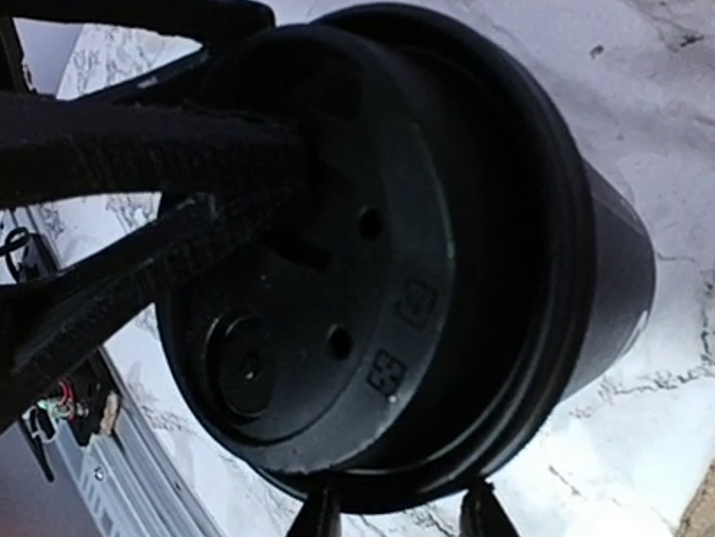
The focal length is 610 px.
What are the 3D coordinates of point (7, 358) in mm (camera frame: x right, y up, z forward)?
(-58, -16, 89)

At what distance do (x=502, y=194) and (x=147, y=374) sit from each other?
316 mm

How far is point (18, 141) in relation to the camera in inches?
2.60

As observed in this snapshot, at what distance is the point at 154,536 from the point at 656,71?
0.360m

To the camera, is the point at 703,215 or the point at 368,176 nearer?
the point at 368,176

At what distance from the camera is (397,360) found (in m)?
0.076

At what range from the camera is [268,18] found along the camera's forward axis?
11.3 cm

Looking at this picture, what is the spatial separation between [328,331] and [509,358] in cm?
2.6

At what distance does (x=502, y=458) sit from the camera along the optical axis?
0.265 feet

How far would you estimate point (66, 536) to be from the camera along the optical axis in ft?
1.436

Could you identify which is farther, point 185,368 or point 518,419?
point 185,368

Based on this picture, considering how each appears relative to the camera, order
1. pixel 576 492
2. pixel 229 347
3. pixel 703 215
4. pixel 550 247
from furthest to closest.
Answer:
pixel 576 492 > pixel 703 215 > pixel 229 347 > pixel 550 247

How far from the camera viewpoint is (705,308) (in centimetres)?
15.5

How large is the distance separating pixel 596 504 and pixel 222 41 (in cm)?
16.8

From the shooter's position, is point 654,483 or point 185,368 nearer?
point 185,368

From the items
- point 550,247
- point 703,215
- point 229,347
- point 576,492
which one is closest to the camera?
point 550,247

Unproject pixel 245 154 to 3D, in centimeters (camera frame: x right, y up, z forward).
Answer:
(-1.6, 1.6, 8.3)

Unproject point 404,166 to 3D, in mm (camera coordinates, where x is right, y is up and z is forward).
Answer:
(6, 13, 76)

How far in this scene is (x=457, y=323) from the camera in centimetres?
7.2

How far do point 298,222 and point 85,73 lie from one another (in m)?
0.451

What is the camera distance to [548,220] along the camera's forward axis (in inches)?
2.96

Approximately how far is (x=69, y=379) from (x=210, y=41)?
0.356 metres

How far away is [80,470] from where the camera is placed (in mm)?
413
